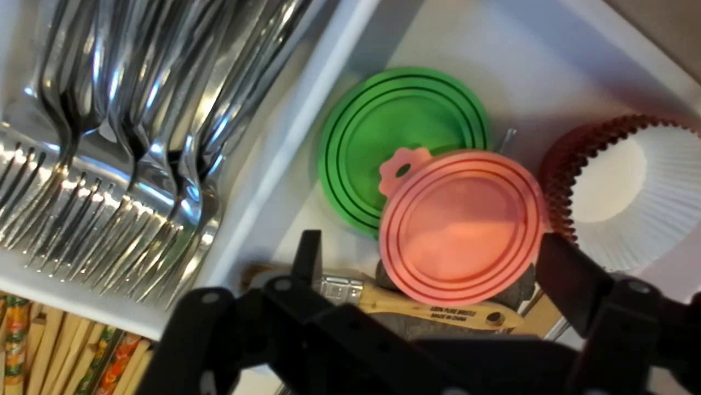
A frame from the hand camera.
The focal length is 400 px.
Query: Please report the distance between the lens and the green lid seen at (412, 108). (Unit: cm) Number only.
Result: 19
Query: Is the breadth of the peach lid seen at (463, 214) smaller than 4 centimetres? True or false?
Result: False.
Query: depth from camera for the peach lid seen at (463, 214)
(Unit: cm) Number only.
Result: 21
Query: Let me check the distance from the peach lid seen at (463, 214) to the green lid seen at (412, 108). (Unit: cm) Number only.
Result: 6
